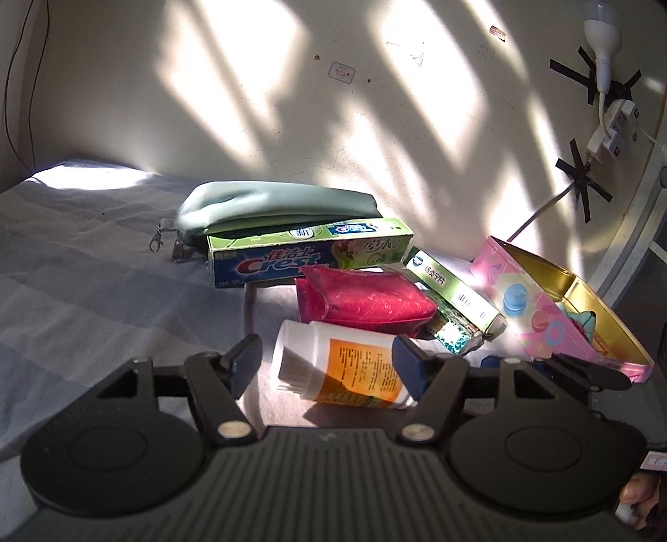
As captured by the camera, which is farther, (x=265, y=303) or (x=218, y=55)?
(x=218, y=55)

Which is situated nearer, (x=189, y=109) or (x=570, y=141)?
(x=189, y=109)

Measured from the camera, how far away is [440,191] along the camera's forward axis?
1.533 ft

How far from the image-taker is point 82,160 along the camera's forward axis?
1.204 ft

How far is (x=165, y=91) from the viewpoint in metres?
0.355

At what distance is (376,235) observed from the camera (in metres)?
0.294

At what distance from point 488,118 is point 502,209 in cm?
16.9

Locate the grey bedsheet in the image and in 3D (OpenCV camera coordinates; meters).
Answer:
(84, 292), at (-0.189, 0.019, 0.190)

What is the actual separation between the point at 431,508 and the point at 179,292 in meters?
0.237

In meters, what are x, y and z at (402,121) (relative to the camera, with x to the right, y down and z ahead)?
(0.112, -0.211, 0.404)

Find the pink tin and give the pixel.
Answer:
[537, 308]

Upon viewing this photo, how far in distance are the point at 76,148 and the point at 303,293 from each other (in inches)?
18.94

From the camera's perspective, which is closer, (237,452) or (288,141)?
(237,452)

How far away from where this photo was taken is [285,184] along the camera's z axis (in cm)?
26.6

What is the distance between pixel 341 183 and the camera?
0.455 meters

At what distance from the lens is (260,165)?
1.419 feet

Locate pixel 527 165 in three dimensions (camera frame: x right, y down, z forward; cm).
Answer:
(35.5, -17.9, 44.0)

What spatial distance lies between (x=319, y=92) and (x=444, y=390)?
409 mm

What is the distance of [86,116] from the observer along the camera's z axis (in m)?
0.348

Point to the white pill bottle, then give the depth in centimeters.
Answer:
(337, 365), 16.9 centimeters
